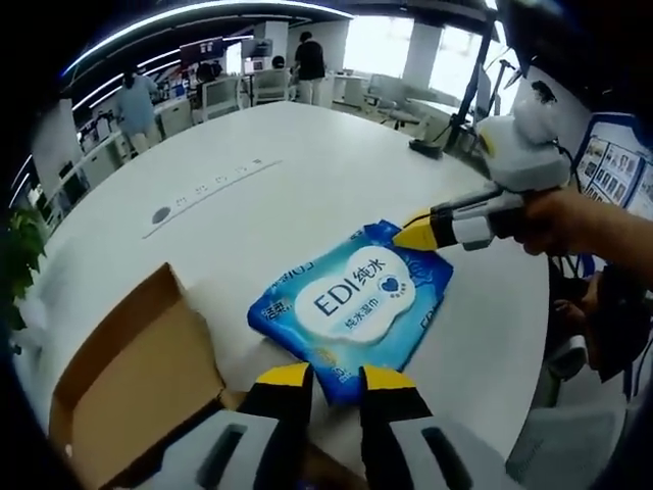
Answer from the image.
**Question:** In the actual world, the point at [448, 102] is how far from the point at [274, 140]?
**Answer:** About 148.2 inches

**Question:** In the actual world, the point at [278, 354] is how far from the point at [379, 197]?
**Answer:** About 10.6 inches

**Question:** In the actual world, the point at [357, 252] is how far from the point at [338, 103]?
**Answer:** About 179.1 inches

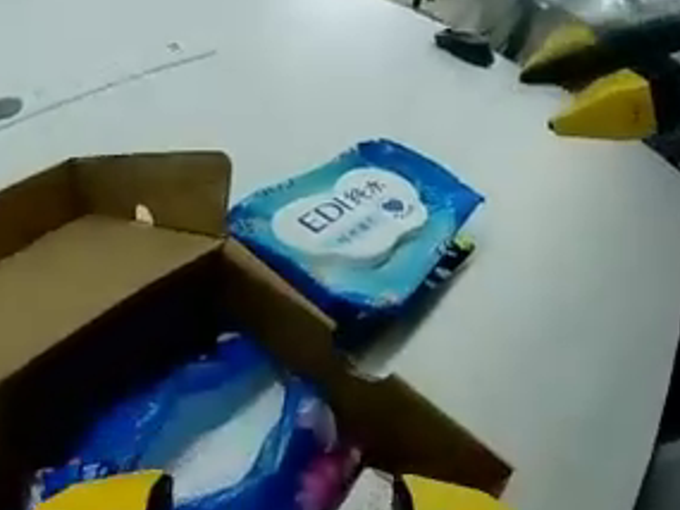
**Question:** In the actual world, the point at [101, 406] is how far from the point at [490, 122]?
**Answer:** About 20.2 inches

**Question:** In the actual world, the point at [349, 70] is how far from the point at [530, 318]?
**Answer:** About 14.4 inches

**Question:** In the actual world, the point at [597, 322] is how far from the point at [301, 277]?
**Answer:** About 9.9 inches

